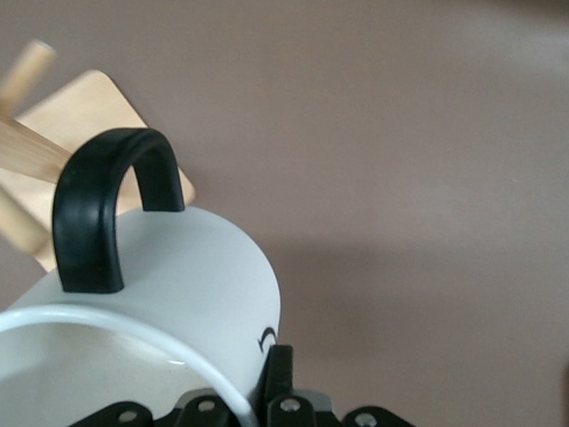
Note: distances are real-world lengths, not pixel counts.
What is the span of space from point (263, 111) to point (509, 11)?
335mm

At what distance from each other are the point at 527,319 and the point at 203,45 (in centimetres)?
49.2

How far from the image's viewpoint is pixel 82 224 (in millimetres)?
106

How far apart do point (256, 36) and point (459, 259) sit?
0.342 metres

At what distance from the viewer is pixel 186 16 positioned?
1.575 ft

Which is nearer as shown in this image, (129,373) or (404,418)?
(129,373)

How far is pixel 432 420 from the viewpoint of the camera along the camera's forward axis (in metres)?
0.513

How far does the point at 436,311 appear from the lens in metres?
0.519

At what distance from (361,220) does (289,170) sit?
9.9 centimetres

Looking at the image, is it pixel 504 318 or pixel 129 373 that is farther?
pixel 504 318

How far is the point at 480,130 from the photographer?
1.762 feet

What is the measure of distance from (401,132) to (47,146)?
0.366 metres

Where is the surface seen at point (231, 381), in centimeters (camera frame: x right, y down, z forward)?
(-1.3, 4.3, 11.5)

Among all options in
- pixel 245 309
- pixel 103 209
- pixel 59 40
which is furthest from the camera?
pixel 59 40

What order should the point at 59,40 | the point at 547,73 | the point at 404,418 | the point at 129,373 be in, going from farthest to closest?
the point at 547,73, the point at 404,418, the point at 59,40, the point at 129,373

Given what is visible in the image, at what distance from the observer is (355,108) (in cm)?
51.0

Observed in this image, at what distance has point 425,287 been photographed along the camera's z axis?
518 mm

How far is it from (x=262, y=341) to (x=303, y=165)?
371mm

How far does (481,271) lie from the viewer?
531 mm

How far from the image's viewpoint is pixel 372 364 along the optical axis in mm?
503

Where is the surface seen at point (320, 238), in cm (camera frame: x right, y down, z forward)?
(4.0, 2.7, 49.8)

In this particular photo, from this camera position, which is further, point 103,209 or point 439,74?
point 439,74

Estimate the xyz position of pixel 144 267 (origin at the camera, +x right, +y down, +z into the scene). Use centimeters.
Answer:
(-4.0, 1.5, 12.9)
